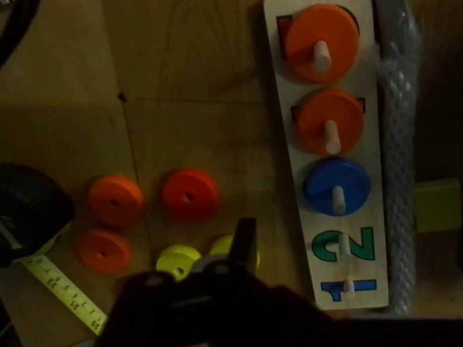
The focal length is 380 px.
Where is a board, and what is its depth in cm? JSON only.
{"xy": [328, 271], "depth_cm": 26.5}
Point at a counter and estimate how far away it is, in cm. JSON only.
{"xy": [209, 138], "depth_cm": 23.7}
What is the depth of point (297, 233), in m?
0.267
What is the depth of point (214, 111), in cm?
22.9
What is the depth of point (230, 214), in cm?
26.4
